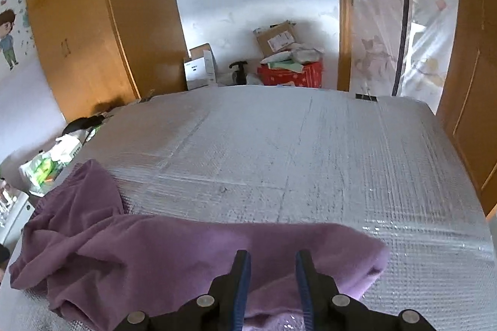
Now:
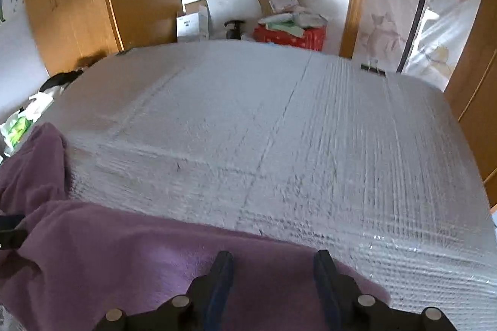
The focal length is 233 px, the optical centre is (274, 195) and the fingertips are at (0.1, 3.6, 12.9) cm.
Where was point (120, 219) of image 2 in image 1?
[189, 225]
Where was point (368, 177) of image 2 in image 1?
[368, 180]
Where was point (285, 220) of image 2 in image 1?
[311, 217]
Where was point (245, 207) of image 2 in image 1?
[280, 212]
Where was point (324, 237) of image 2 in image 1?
[340, 225]
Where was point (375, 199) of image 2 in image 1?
[375, 196]
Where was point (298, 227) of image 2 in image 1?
[321, 221]
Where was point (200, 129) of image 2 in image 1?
[235, 159]
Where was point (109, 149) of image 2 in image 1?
[160, 179]
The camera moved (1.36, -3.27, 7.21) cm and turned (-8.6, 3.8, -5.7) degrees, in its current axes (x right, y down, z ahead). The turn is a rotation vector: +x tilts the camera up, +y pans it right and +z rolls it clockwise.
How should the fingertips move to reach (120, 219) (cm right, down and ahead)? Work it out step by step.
Same point in image 1: (189, 225)
Lens distortion: too large to triangulate
Depth by eye ≈ 14.9 cm
Right of the camera ≈ -11.8 cm
Down from the camera ≈ 1.9 cm
Offset = (right, down, depth) − fingertips = (-11.8, 1.9, 14.9) − (0.1, 3.6, 12.9) = (-11.9, -1.7, 2.0) cm
Would the fingertips close on that exact spot? no
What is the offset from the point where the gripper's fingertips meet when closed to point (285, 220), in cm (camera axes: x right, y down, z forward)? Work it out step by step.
Same point in image 1: (311, 217)
Lens distortion: small
Without the rotation = (311, 217) rotated by (8.6, -3.8, 5.7) degrees = (295, 185)
Disparity in y = 185 − 220 = -35 px
Pixels from centre = 185 − 195 = -10 px
Depth = (focal length × move down − pixels from centre × move ahead) / disparity = (233 × (-3.27) − (-10) × 7.21) / (-35) = (-761.91 − (-72.1)) / (-35) = -689.81 / (-35) = 19.7 cm
Right of the camera = (x − centre x) × depth / focal length = (285 − 274) × 19.7 / 233 = 0.9 cm
Down from the camera = (y − centre y) × depth / focal length = (220 − 195) × 19.7 / 233 = 2.1 cm
Offset = (right, down, depth) − fingertips = (0.9, 2.1, 19.7) − (0.1, 3.6, 12.9) = (0.8, -1.5, 6.8) cm
Would the fingertips close on that exact spot? no
